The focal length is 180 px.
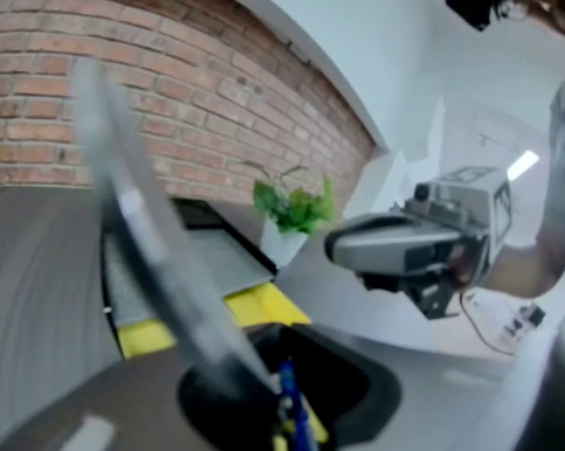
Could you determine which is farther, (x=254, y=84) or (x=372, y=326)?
(x=254, y=84)

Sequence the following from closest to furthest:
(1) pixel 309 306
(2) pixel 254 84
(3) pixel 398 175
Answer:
1. (1) pixel 309 306
2. (2) pixel 254 84
3. (3) pixel 398 175

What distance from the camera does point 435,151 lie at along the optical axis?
2.175 m

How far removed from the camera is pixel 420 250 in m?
0.111

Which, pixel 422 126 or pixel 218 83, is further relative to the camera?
pixel 422 126

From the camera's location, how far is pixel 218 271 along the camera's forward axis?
205 millimetres

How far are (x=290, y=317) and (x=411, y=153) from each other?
5.032 feet

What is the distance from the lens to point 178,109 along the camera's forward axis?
1.374 feet

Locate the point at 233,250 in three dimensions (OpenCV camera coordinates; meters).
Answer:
(-0.075, 0.038, 0.261)

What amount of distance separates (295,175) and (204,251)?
695mm

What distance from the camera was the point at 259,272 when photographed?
0.234 m

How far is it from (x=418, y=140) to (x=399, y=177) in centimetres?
36.6

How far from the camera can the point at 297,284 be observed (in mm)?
353

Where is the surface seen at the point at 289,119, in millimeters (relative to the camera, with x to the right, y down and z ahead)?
(29, -437, 670)

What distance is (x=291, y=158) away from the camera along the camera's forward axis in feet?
2.556

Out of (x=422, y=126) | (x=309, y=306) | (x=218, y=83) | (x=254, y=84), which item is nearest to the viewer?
(x=309, y=306)

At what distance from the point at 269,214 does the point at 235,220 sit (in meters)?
0.213

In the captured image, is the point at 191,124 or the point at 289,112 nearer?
the point at 191,124

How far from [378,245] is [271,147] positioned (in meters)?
0.673

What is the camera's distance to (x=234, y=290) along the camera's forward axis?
7.32 inches

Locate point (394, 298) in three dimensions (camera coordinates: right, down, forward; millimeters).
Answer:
(335, 214, 447)

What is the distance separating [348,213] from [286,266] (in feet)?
3.560

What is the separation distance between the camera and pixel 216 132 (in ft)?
1.728
